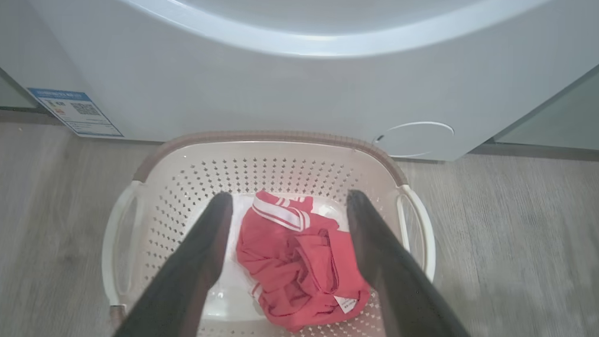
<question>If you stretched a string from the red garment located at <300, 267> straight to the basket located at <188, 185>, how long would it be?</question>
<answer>7.4 in</answer>
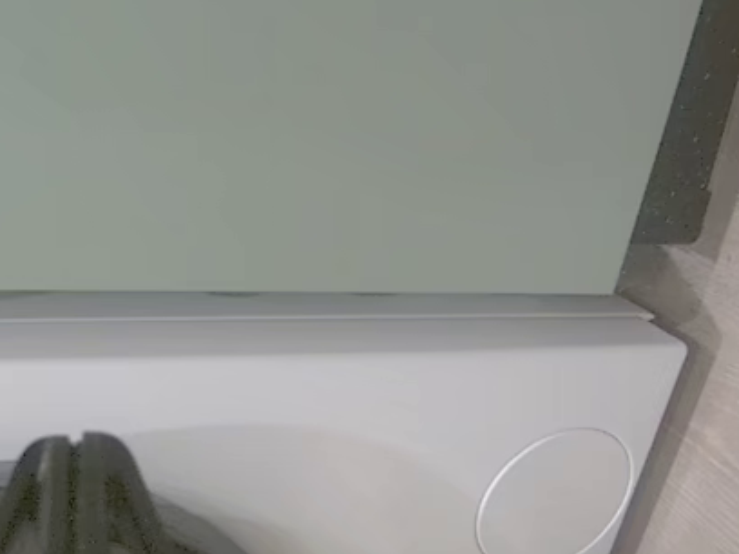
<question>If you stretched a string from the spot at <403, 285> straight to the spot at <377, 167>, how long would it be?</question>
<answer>2.9 in</answer>
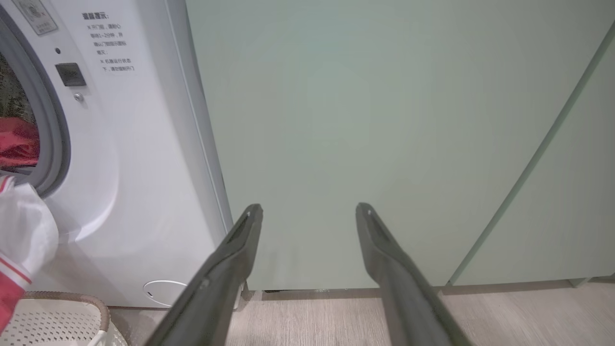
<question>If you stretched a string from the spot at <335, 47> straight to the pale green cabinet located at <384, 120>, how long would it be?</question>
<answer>3.8 in</answer>
